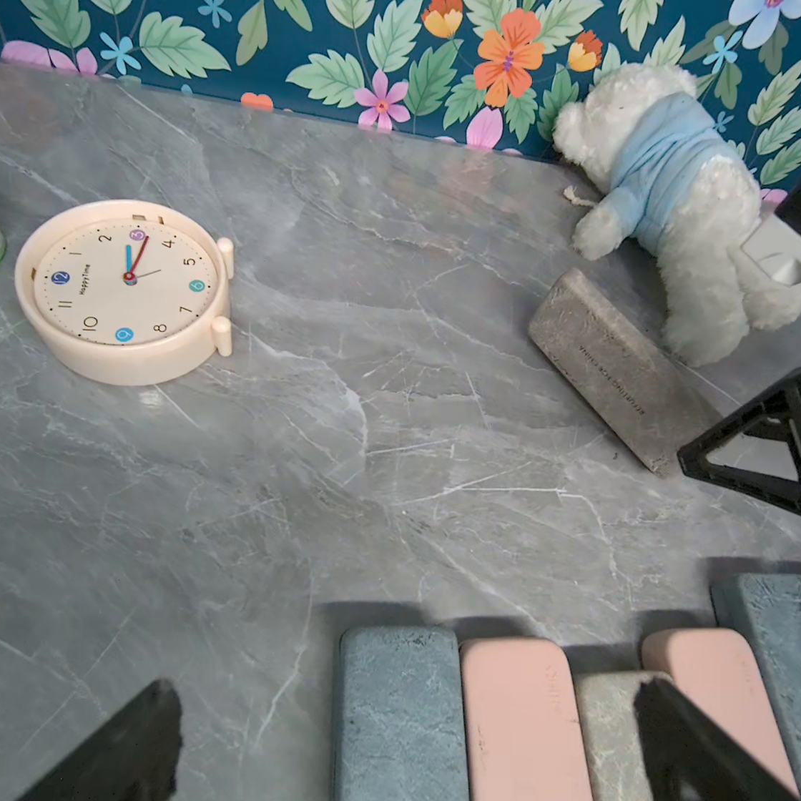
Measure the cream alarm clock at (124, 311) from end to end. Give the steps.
True span ≈ 12.9 cm
Edge pixels: (124, 200), (124, 384)
Span in the image = 384 - 200 = 184 px
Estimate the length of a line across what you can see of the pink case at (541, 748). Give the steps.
True span ≈ 6.4 cm
Edge pixels: (469, 754), (582, 745)
Span in the image = √((582 - 469)² + (754 - 745)²) = 113 px
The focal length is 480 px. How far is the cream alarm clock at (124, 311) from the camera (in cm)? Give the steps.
Distance = focal length · true span / span in the image = 480 · 12.9 / 184 = 33.7 cm
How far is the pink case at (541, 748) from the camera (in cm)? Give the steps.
Distance = focal length · true span / span in the image = 480 · 6.4 / 113 = 27.2 cm
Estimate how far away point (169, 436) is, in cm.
31.5
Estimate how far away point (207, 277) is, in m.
0.34
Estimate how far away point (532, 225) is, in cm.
50.7
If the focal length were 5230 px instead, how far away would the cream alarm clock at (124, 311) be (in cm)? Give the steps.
Distance = focal length · true span / span in the image = 5230 · 12.9 / 184 = 366.7 cm
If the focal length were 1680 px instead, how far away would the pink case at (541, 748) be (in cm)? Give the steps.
Distance = focal length · true span / span in the image = 1680 · 6.4 / 113 = 95.2 cm
